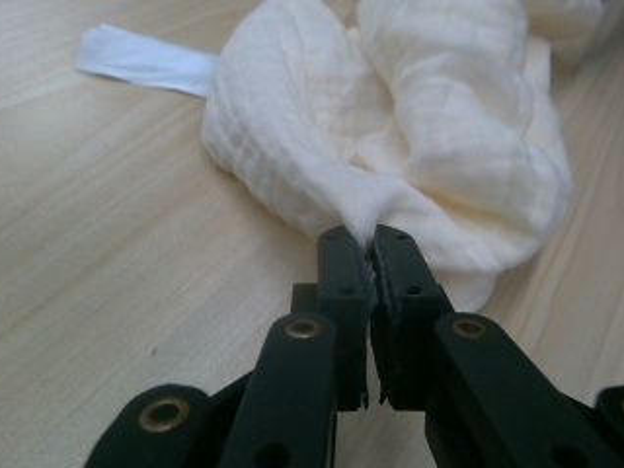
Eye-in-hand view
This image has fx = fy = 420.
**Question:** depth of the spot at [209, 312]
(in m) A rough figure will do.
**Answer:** 0.12 metres

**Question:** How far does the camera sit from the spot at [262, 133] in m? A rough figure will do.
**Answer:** 0.12 metres

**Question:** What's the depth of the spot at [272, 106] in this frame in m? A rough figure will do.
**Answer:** 0.13 metres

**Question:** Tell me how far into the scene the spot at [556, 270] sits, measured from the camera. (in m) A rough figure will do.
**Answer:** 0.15 metres

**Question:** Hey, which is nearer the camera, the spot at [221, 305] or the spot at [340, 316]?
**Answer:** the spot at [340, 316]

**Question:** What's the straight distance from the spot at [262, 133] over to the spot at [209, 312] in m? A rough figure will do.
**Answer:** 0.05 metres

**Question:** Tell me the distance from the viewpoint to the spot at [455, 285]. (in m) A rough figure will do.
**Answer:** 0.11 metres

